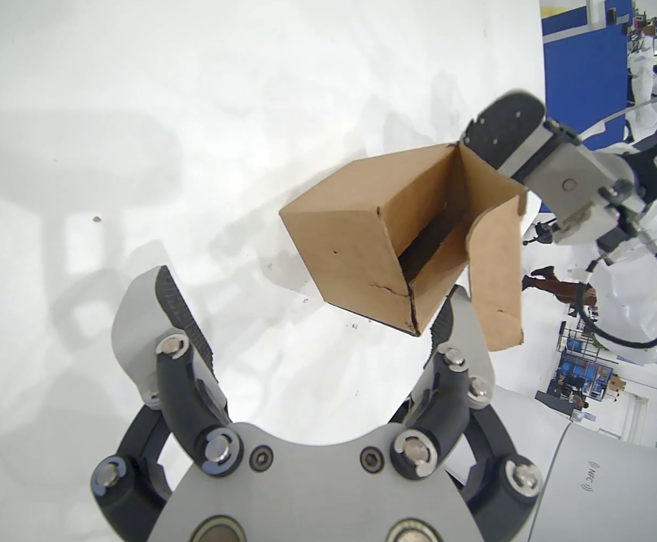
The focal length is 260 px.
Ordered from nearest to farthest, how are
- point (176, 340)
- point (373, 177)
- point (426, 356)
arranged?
point (176, 340), point (373, 177), point (426, 356)

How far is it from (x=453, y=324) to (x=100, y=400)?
167 millimetres

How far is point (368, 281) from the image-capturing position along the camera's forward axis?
0.484ft

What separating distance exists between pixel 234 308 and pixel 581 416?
27.763 ft

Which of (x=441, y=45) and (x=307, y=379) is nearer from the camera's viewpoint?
(x=307, y=379)

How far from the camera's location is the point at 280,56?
5.95 inches

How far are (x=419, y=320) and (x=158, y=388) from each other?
0.122 meters

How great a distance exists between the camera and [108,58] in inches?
3.92

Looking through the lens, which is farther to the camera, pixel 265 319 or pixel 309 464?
pixel 265 319

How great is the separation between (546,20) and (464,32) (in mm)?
2994

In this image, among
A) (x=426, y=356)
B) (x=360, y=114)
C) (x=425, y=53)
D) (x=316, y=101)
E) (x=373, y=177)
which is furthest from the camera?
(x=426, y=356)

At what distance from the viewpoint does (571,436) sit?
1.120 ft

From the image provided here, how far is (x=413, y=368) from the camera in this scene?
0.326 meters

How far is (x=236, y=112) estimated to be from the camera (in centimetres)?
14.0

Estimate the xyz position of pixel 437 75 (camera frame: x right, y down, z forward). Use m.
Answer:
(0.109, -0.195, 0.260)

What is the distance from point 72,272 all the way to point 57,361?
0.041m

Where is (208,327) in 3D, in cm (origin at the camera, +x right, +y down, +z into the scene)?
(-7.1, 3.3, 14.9)

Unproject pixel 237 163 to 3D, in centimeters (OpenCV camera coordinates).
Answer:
(-5.1, -6.1, 14.5)

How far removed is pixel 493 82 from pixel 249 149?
0.382 metres

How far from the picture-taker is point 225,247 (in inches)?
5.84

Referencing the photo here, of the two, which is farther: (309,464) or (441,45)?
(441,45)

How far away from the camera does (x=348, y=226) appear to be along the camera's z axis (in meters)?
0.130

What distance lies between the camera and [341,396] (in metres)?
0.243
